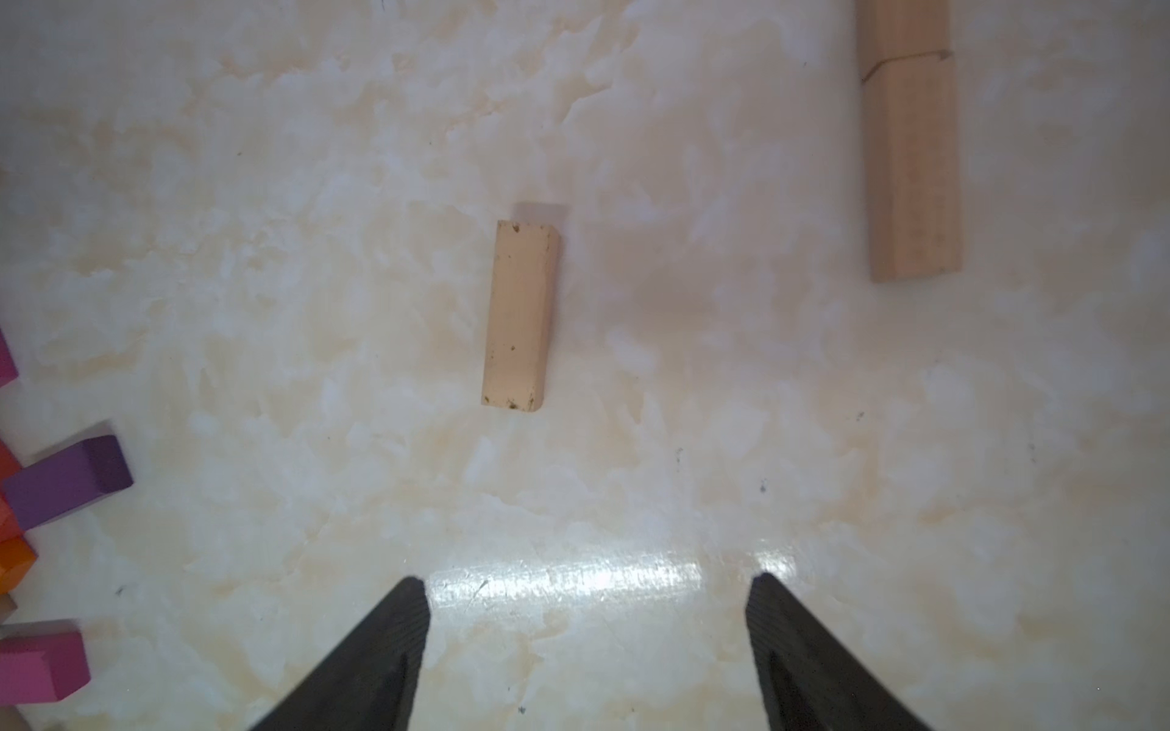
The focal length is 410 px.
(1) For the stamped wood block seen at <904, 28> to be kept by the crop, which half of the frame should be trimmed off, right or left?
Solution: Left.
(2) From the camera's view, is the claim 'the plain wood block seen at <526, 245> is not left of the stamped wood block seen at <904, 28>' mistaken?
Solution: Yes.
